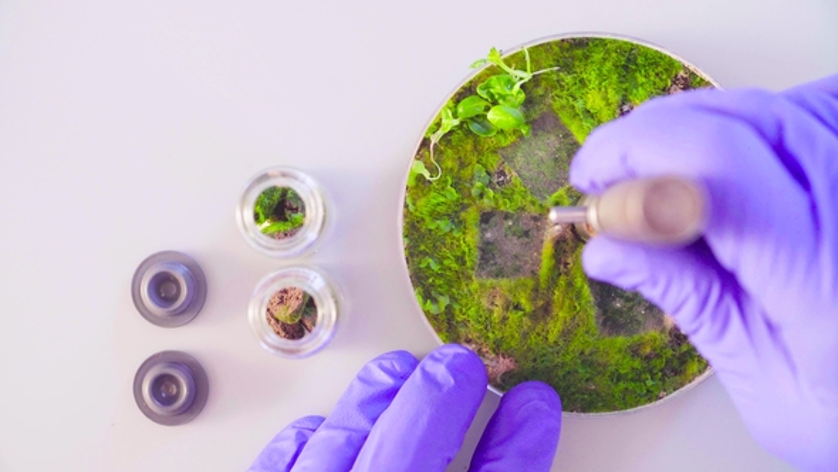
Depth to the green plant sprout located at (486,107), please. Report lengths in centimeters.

approximately 19.8 cm

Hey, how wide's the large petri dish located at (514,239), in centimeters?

approximately 9.5 cm

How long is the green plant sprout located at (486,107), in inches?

approximately 1.6 in

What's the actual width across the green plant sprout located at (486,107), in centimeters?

approximately 2.2 cm

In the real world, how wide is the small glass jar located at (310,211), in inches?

approximately 0.9 in

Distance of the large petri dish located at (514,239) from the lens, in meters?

approximately 0.201 m

